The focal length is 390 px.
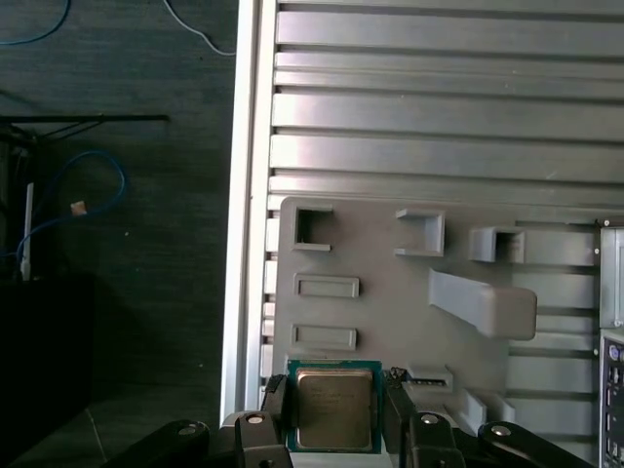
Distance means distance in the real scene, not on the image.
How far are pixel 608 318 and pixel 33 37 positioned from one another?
1.68 metres

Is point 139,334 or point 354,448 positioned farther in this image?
point 139,334

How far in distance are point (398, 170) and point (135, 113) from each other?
3.790ft

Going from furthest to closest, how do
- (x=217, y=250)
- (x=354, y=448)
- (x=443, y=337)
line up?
(x=217, y=250)
(x=443, y=337)
(x=354, y=448)

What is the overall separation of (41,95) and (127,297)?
73.4 cm

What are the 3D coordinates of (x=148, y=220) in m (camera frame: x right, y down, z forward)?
(-0.521, -0.060, 1.239)

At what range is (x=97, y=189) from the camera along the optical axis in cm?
125.0

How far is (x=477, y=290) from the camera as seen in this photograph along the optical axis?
0.25 meters

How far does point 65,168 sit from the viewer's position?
125.5 centimetres

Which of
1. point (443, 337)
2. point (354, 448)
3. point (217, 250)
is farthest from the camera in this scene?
point (217, 250)

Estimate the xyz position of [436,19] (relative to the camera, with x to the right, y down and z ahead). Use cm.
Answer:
(12.0, -21.1, 36.6)

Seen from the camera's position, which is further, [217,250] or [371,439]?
[217,250]

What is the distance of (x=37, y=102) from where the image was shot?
1266 millimetres

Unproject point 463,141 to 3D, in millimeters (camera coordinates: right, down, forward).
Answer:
(145, -93, 366)

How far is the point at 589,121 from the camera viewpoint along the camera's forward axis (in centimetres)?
36.2

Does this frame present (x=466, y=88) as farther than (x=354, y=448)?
Yes

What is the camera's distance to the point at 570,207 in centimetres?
36.2

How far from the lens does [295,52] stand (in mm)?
371

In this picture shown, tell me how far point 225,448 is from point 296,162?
29.6cm

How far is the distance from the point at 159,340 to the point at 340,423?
1.22 metres

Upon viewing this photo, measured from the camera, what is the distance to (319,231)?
36.1 centimetres

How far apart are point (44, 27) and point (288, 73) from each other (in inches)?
53.59

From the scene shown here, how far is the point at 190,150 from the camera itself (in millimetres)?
1237
